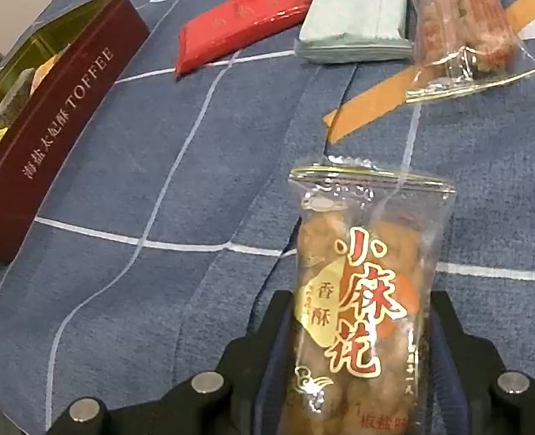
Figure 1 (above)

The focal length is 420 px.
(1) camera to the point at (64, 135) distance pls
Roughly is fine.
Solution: 282 mm
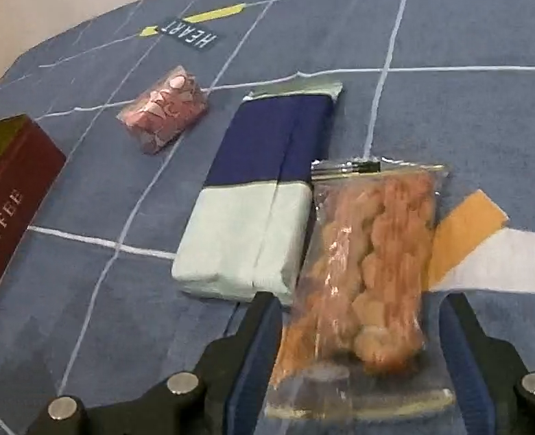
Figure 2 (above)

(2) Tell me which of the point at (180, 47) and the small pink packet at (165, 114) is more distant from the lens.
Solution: the point at (180, 47)
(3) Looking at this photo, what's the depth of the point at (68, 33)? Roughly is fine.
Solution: 612 mm
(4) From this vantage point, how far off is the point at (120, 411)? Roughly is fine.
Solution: 79 mm
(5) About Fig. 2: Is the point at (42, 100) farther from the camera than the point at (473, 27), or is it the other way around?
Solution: the point at (42, 100)
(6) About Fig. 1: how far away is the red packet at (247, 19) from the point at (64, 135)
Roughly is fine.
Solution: 155 mm
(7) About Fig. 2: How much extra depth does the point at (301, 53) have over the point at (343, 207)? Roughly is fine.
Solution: 110 mm
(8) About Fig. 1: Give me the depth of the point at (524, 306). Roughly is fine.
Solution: 107 mm
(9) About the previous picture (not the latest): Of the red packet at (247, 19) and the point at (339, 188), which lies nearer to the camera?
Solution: the point at (339, 188)
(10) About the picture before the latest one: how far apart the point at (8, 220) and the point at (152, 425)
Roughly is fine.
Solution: 230 mm
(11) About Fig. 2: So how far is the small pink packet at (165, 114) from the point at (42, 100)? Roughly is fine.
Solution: 306 mm
